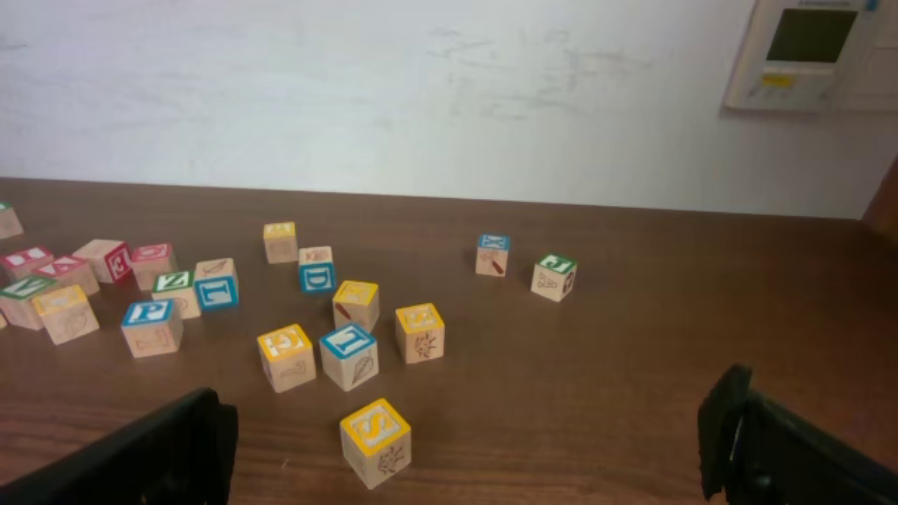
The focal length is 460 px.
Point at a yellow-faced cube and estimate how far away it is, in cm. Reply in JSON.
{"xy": [375, 429], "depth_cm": 25.7}
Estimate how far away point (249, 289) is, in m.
0.430
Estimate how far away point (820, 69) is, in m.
0.533
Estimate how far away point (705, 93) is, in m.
0.557
